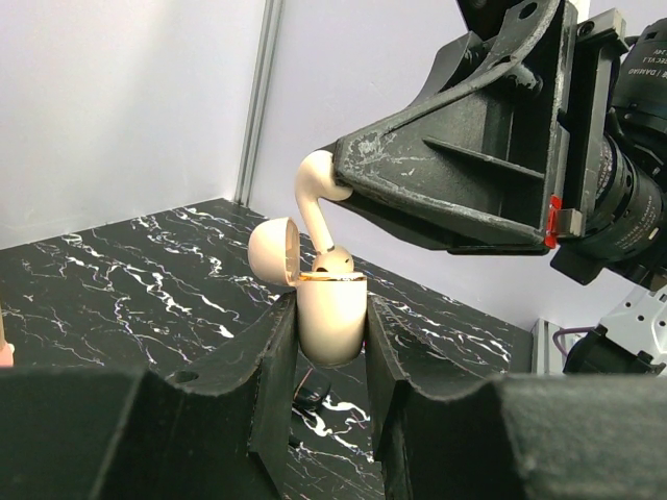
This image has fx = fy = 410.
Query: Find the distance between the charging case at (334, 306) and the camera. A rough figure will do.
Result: 121 mm
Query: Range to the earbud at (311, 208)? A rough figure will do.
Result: 125 mm
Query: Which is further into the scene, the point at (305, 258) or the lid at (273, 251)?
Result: The point at (305, 258)
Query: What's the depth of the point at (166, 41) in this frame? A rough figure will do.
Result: 677 mm
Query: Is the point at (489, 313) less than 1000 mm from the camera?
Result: Yes
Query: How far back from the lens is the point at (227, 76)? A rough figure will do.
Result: 833 mm
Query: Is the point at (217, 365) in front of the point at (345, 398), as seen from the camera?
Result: Yes
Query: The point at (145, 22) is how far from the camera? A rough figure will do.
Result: 632 mm
